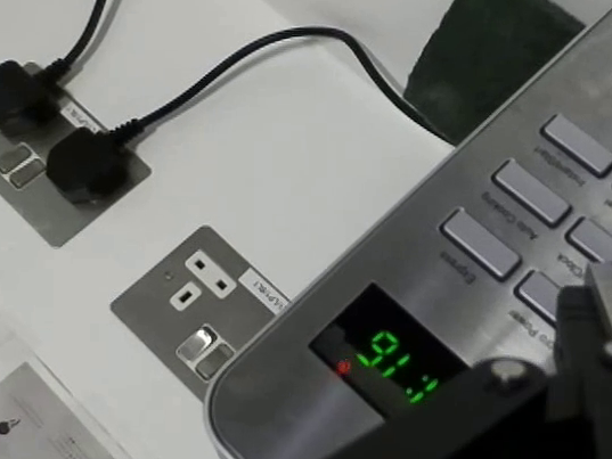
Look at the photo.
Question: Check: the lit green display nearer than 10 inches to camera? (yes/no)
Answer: Yes.

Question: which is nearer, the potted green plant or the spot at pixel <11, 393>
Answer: I can't see the potted green plant here.

